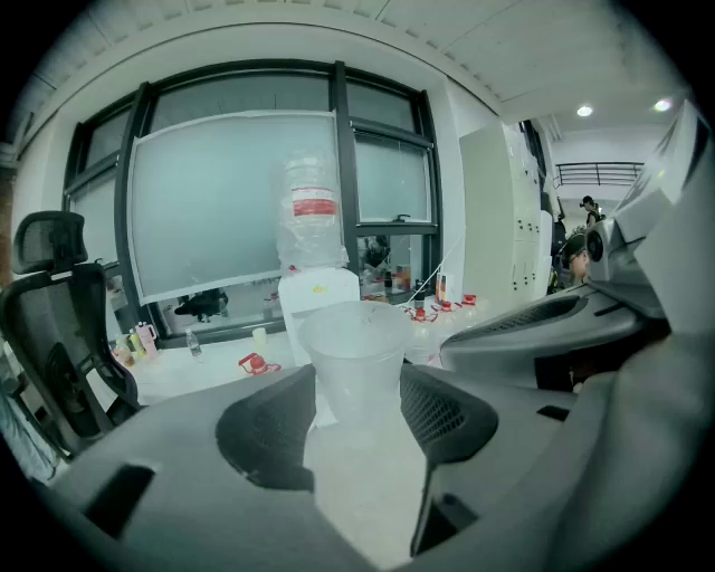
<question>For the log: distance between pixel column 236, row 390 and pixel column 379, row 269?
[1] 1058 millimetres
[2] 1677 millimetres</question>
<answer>[2] 1677 millimetres</answer>
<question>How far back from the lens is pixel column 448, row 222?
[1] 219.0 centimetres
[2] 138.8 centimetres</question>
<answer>[2] 138.8 centimetres</answer>
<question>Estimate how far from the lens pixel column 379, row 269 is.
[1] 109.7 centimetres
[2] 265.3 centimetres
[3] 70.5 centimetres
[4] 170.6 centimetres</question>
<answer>[4] 170.6 centimetres</answer>
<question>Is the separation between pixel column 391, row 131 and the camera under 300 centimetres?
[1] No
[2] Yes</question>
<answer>[2] Yes</answer>
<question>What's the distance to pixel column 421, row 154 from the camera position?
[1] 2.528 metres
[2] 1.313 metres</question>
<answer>[2] 1.313 metres</answer>
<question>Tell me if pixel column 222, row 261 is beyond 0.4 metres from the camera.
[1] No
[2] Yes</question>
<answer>[2] Yes</answer>
